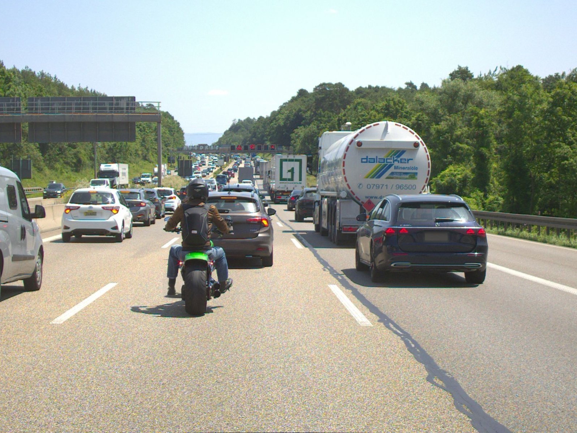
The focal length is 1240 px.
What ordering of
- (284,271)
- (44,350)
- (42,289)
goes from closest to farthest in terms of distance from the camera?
1. (44,350)
2. (42,289)
3. (284,271)

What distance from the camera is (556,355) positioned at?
38.1 feet

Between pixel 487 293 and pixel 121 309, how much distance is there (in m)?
5.96

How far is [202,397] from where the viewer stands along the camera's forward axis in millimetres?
9118

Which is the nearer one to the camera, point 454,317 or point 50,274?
point 454,317

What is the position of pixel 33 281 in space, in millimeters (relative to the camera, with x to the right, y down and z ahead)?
(-3682, 934, 17817)

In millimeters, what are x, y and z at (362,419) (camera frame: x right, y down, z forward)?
(500, 1362, 8361)

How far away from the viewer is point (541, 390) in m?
9.59

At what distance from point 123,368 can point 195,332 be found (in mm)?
2627

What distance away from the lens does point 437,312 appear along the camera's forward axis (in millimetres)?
15685

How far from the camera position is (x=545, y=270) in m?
24.0

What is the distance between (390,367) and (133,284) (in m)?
9.37

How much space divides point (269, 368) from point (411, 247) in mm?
9152

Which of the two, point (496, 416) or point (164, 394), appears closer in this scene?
point (496, 416)

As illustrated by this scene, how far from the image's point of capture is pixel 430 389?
9.62 meters

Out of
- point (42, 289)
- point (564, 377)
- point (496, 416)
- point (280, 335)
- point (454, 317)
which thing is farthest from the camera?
point (42, 289)

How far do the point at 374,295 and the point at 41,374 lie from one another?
831 cm

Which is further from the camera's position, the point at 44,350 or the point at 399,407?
the point at 44,350

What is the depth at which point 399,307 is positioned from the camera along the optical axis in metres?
16.2

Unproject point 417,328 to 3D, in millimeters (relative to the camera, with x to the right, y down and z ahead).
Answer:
(1450, 1262, 13980)

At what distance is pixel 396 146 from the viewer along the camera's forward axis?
3254 cm

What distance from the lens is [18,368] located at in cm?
1048

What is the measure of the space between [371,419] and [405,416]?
0.30 metres
